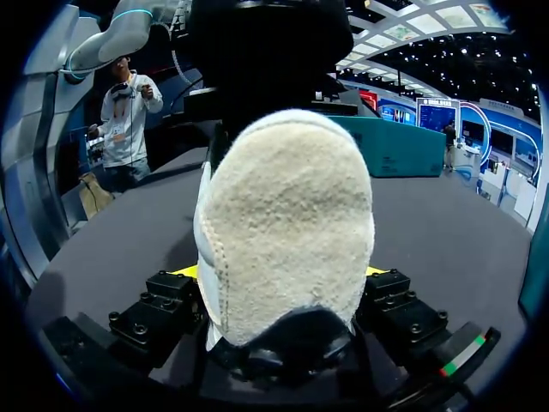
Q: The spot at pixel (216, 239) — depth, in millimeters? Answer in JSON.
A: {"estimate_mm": 51}
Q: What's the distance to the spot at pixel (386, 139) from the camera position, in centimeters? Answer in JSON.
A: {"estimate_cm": 34.8}
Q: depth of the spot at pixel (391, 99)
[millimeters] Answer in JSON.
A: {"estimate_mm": 4161}
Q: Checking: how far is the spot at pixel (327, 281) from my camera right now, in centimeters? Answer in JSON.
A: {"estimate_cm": 5.1}
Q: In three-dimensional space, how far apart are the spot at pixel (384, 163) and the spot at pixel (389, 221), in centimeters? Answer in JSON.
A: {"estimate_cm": 21.5}
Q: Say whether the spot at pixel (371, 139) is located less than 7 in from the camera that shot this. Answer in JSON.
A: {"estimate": false}
